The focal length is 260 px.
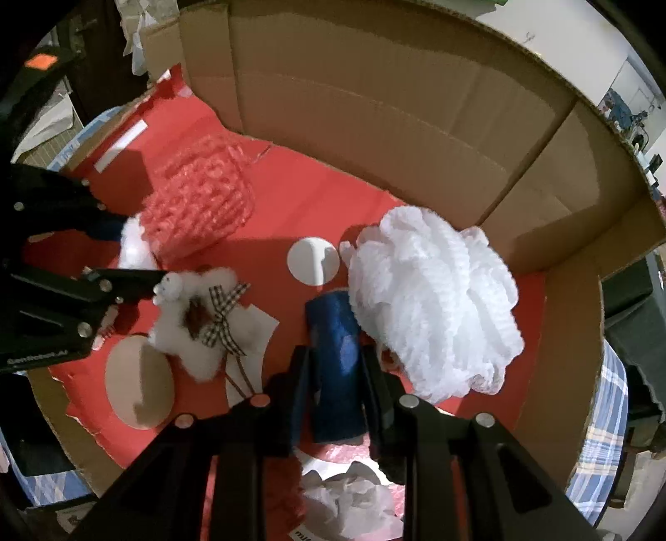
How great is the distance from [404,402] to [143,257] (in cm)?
14.8

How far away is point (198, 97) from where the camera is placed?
0.162 m

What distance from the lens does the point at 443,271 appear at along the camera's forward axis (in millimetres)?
81

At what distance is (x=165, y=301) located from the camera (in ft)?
0.375

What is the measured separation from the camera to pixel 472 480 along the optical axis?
49 millimetres

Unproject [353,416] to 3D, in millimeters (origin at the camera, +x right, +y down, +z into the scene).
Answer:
(8, 54, 99)

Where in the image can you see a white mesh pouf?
(433, 308)

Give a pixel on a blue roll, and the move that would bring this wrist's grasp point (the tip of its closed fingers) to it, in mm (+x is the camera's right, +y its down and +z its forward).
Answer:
(335, 366), offset (0, -3, -21)

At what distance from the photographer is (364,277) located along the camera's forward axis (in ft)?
0.327

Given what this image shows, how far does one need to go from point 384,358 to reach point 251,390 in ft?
0.231

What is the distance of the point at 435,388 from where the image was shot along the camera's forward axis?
0.084 metres

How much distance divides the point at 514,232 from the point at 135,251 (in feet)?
0.770

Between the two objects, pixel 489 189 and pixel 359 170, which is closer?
pixel 489 189

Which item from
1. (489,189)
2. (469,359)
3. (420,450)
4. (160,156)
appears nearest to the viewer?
(420,450)

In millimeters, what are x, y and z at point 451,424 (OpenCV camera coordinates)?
(39, 44, 69)

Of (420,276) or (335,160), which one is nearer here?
(420,276)

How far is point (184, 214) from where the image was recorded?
0.107m

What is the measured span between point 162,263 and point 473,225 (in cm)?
20.2

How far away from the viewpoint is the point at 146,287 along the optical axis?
11.2 centimetres
